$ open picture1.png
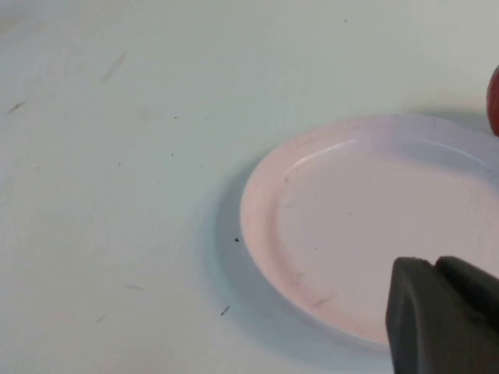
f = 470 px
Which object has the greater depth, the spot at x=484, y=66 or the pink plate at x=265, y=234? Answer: spot at x=484, y=66
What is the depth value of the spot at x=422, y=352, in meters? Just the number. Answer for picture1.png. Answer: 0.07
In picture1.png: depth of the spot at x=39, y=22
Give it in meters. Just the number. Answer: 0.60
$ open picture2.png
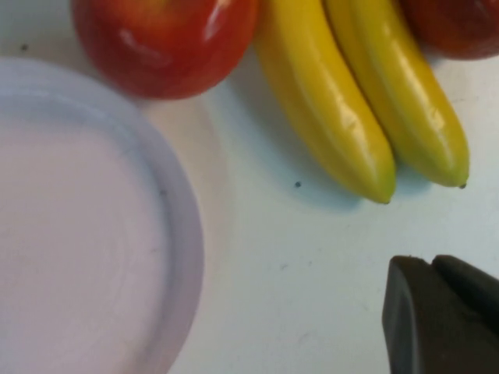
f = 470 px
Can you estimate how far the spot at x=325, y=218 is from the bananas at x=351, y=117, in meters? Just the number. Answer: 0.06
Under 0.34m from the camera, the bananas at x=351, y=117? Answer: Yes.
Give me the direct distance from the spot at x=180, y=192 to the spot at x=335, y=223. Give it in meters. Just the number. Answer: 0.09
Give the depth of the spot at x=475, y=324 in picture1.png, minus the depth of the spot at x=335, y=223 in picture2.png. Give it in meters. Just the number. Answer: -0.19
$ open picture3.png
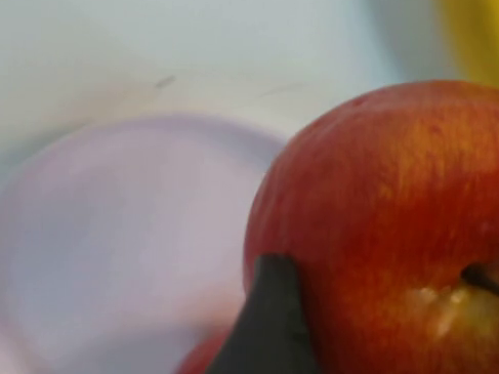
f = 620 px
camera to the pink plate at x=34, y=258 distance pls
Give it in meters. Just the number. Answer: 0.26
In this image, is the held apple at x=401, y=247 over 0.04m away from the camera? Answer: Yes.
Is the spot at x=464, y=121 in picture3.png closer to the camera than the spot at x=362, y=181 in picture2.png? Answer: Yes.
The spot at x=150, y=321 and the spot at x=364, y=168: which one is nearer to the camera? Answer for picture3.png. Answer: spot at x=364, y=168
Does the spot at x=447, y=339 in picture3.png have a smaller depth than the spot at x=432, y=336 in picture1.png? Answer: No.
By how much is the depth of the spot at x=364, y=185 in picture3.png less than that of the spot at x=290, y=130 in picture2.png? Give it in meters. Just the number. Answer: 0.16
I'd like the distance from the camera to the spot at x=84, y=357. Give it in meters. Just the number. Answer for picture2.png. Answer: 0.25
